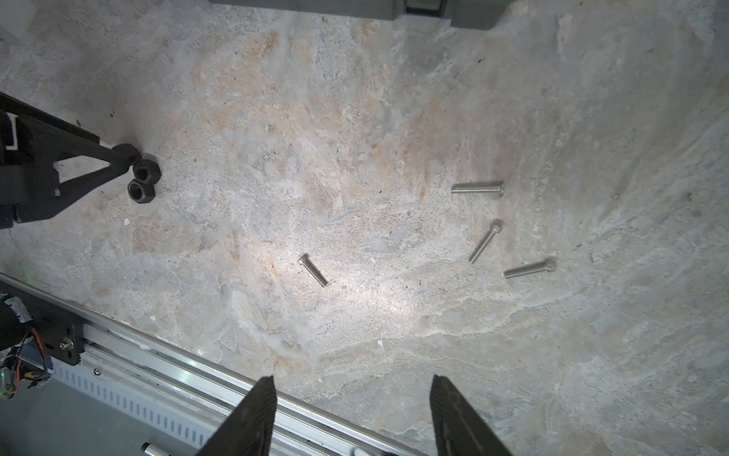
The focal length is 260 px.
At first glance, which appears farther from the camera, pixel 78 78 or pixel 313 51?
pixel 78 78

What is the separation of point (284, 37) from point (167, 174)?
17.1cm

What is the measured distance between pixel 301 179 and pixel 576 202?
219mm

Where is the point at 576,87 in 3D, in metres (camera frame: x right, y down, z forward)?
(0.154, -0.101, 0.174)

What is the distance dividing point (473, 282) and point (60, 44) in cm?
45.2

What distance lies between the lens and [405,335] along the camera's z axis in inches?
9.61

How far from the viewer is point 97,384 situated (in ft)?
1.167

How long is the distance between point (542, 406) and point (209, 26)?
429mm

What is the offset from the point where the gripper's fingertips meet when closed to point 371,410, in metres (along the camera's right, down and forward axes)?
(0.022, 0.115, 0.178)

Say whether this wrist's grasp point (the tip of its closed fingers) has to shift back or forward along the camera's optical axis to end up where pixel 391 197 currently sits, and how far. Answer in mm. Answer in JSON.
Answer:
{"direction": "forward", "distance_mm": 124}

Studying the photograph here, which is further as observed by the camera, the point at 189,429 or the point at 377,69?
the point at 189,429

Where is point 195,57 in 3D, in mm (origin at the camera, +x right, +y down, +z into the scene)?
(-139, -157, 228)

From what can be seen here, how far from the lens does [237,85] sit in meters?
0.225

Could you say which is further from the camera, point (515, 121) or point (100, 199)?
point (100, 199)

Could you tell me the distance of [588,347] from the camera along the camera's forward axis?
8.30 inches

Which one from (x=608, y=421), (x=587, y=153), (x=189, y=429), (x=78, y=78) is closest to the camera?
(x=587, y=153)

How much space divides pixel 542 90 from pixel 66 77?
0.438 meters

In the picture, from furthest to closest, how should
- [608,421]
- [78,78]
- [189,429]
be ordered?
[189,429] → [78,78] → [608,421]

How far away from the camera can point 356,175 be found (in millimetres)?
220

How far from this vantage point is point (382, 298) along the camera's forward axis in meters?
0.241

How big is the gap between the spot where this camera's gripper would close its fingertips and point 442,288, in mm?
156

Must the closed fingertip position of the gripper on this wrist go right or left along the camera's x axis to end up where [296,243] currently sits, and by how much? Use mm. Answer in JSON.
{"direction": "left", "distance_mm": 53}

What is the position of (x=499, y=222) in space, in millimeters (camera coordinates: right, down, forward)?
(118, -17, 204)

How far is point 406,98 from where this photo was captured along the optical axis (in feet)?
0.652

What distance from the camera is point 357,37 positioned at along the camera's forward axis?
19.6cm

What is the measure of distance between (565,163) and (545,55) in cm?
7.0

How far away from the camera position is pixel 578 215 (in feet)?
0.627
